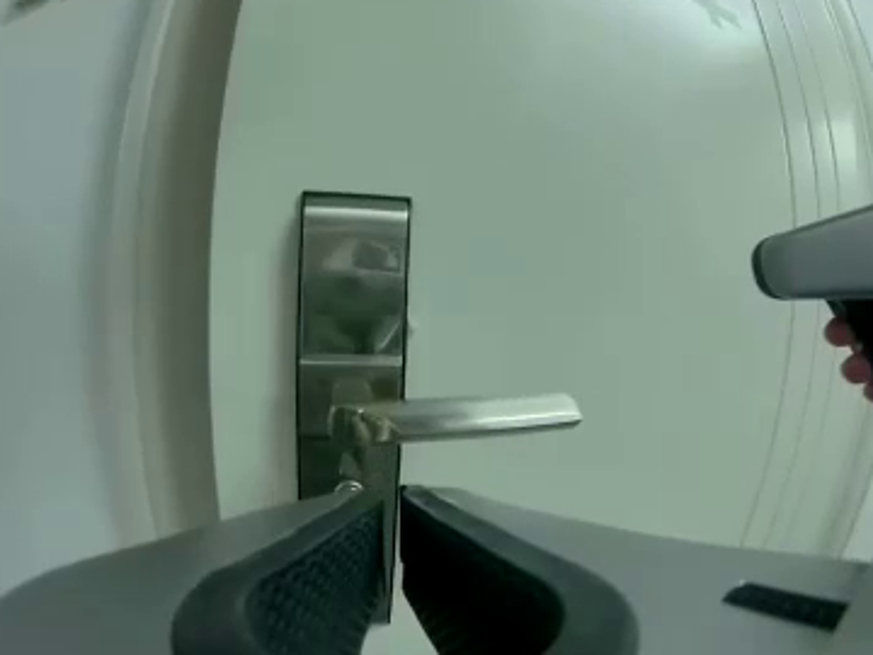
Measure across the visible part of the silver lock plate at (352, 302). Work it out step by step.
Real size: about 6.7 cm
Opposite edges: (297, 343), (406, 347)
Size in pixels = sqrt((406 - 297)^2 + (347 - 343)^2) = 109 px
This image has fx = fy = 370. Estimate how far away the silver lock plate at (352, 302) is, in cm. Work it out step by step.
Depth = focal length * real size / size in pixels = 370 * 6.7 / 109 = 22.7 cm
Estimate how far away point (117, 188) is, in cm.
27.0
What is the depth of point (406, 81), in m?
0.23
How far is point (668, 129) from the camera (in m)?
0.25
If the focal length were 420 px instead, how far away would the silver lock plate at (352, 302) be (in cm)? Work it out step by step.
Depth = focal length * real size / size in pixels = 420 * 6.7 / 109 = 25.8 cm
